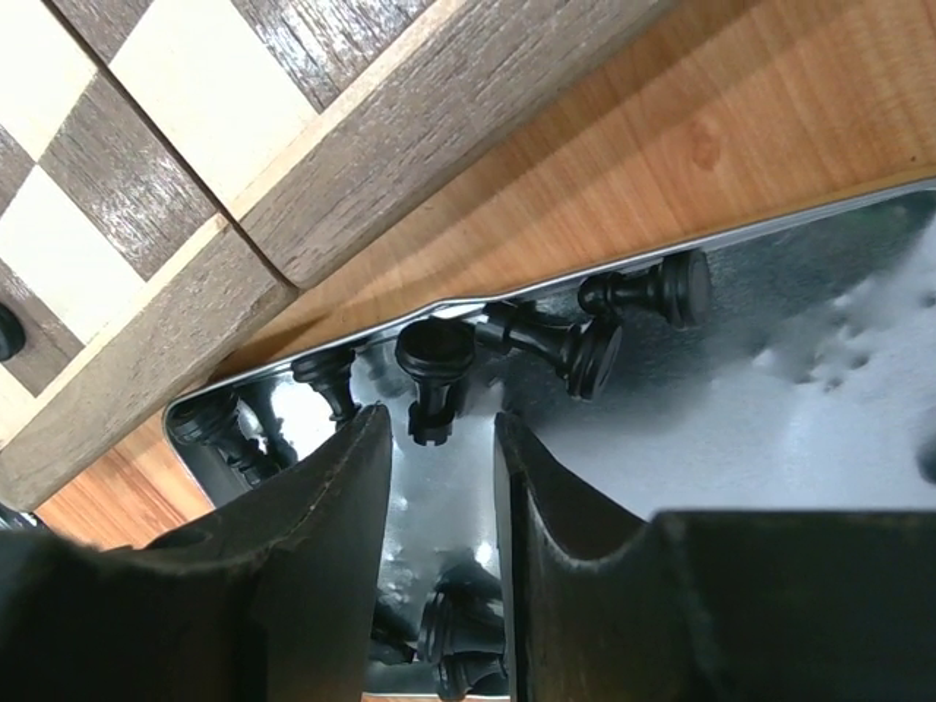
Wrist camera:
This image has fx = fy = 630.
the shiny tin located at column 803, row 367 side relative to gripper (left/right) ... Right.
